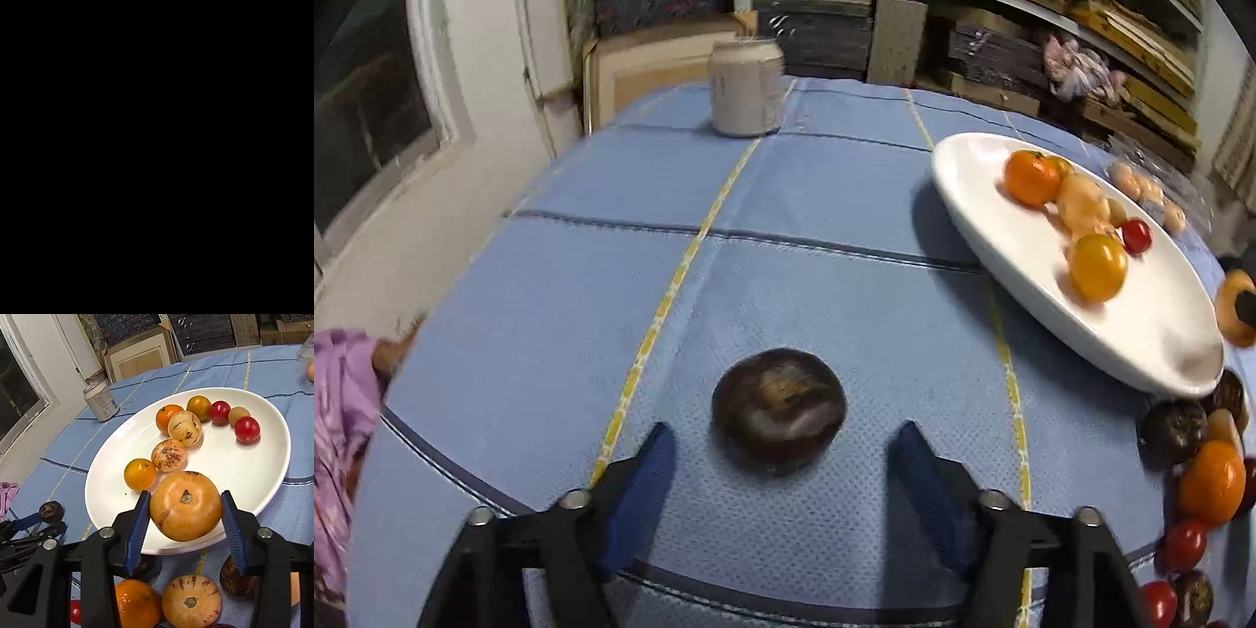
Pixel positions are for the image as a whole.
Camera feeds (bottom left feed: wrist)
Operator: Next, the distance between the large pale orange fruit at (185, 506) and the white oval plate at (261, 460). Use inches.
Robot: 5.0 inches
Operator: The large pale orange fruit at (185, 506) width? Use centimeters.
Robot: 4.1 centimeters
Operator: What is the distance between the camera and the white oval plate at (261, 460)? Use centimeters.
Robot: 19.8 centimeters
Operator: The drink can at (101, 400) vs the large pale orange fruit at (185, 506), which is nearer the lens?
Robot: The large pale orange fruit
